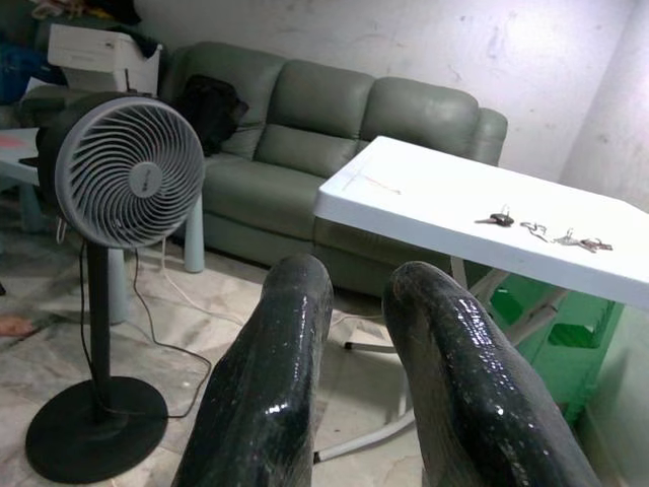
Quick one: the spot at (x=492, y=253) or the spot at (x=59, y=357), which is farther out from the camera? the spot at (x=59, y=357)
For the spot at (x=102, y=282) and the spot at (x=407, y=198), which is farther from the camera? the spot at (x=102, y=282)
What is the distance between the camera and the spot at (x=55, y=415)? ~919 mm
